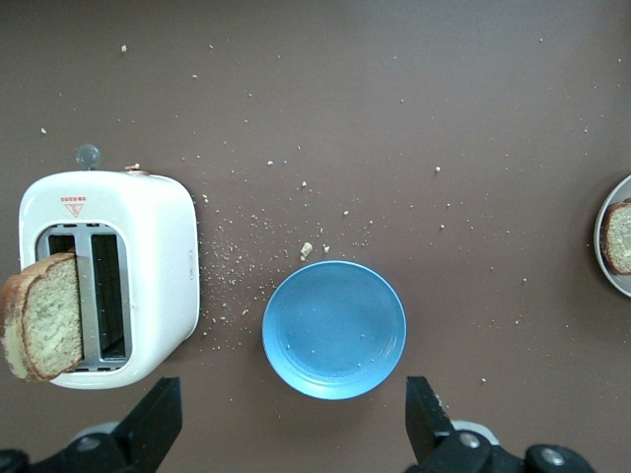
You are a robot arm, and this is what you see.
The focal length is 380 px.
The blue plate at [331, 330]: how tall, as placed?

2.2cm

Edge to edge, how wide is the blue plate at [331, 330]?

19.6cm

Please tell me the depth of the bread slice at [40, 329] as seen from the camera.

33.0cm

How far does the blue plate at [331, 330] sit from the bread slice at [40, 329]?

34.0cm

